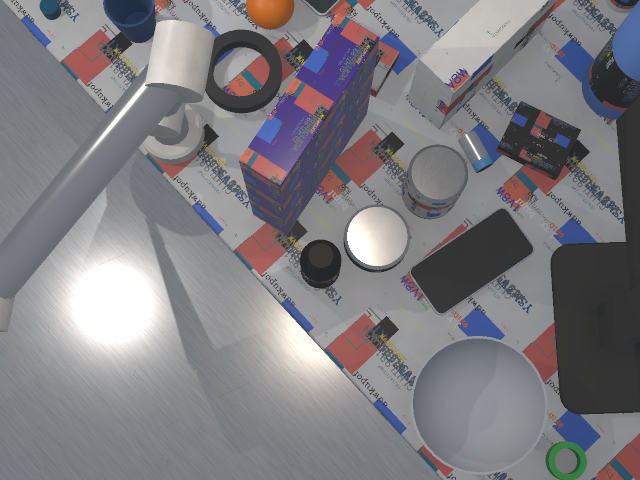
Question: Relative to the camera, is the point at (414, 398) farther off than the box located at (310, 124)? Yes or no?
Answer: Yes.

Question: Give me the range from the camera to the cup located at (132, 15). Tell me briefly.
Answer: 1.51 metres or so.

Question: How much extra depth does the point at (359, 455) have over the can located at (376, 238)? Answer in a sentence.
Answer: The point at (359, 455) is 0.73 metres farther back.

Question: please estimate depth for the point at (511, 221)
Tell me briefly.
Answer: About 1.46 metres from the camera.

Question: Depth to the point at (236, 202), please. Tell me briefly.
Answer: 1.47 metres, roughly.

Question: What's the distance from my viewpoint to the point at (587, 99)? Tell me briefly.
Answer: 1.49 metres, roughly.

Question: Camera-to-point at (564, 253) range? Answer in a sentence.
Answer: The camera is 1.45 metres from the point at (564, 253).

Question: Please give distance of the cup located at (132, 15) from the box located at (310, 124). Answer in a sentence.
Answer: I'd say 0.44 metres.

